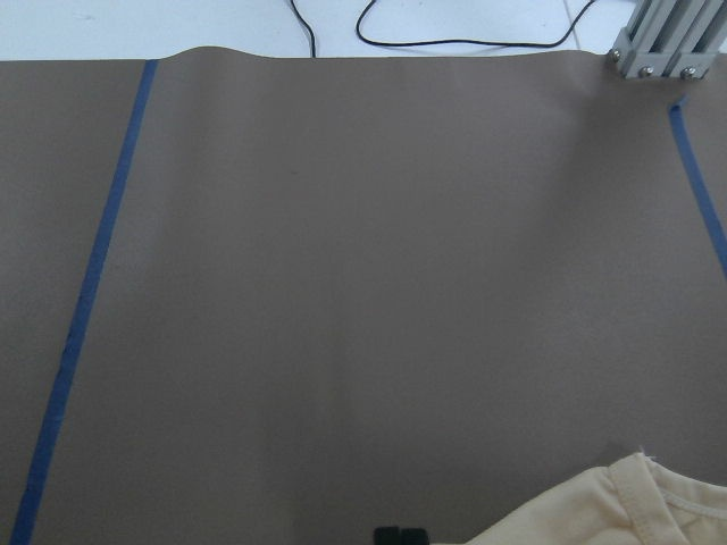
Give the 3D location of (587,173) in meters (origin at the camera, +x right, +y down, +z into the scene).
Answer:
(0.154, -0.071, 0.364)

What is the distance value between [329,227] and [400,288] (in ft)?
0.208

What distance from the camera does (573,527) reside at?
0.253 metres

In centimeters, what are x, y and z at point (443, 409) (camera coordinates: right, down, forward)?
(4.3, 7.3, 28.7)

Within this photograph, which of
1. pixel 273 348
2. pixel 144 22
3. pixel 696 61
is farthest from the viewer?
pixel 144 22

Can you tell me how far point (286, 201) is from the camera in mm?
355

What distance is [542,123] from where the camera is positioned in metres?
0.387

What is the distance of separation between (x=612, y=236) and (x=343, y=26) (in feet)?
1.351

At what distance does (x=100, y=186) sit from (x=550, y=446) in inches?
12.91

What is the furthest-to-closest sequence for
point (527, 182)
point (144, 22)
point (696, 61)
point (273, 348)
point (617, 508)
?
point (144, 22)
point (696, 61)
point (527, 182)
point (273, 348)
point (617, 508)

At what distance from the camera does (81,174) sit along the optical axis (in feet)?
1.204

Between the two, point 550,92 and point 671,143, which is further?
point 550,92

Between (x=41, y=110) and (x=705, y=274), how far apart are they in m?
0.477

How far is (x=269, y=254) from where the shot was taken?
0.335m

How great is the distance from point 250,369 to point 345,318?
0.203ft

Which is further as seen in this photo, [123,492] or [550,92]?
[550,92]

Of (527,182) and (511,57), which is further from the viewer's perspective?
(511,57)

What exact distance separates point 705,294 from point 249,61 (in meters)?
0.363

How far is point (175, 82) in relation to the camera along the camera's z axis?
409 mm

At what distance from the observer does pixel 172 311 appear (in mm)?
317

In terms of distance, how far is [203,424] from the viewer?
284mm

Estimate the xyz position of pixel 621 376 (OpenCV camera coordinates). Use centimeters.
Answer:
(14.4, 5.6, 29.5)

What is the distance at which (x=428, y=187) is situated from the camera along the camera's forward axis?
1.180 feet
